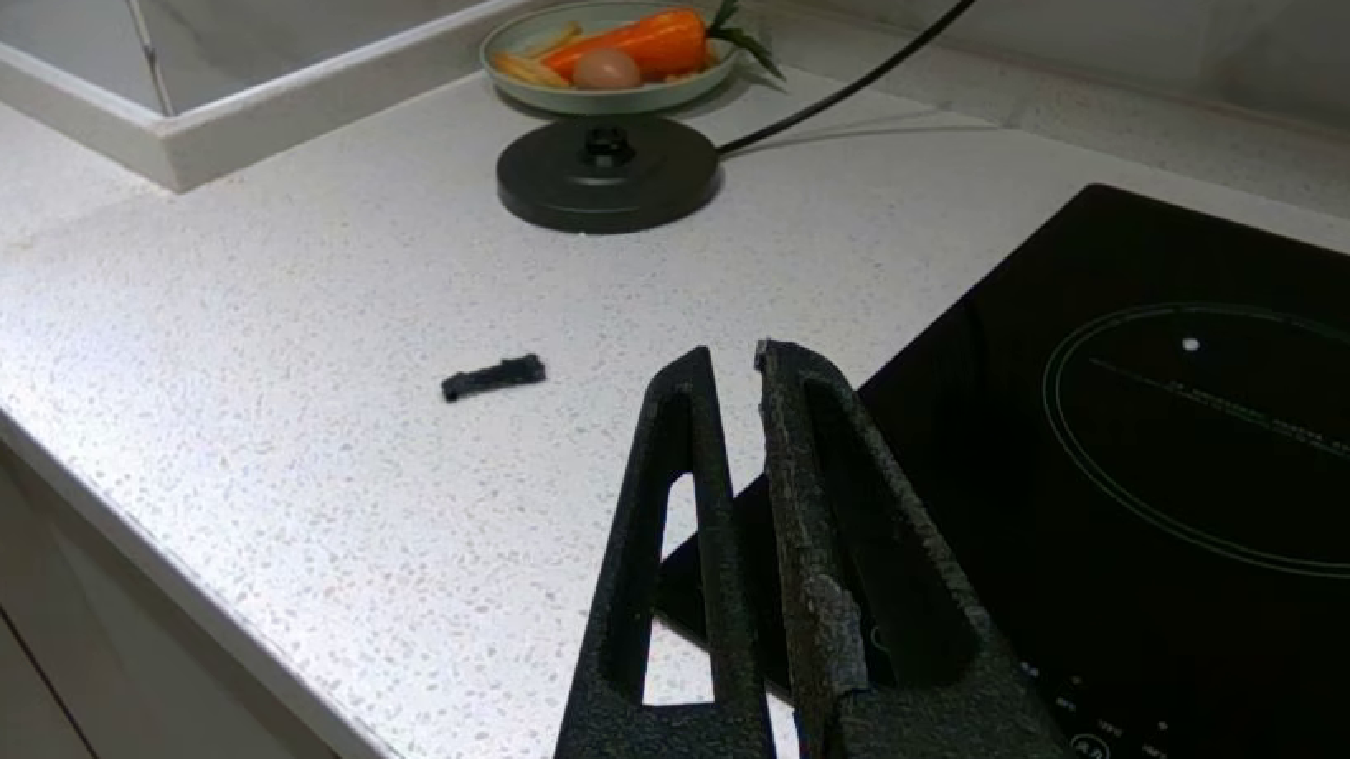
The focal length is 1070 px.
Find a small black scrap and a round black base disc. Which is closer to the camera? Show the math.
Small black scrap: pixel (515, 373), depth ≈ 52.1 cm
Round black base disc: pixel (611, 175), depth ≈ 65.7 cm
Compare the depths: 52.1 < 65.7
Answer: small black scrap
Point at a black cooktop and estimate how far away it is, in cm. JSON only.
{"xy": [1307, 480], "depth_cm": 44.3}
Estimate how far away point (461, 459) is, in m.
0.478
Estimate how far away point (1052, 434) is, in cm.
47.1
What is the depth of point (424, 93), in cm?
80.1
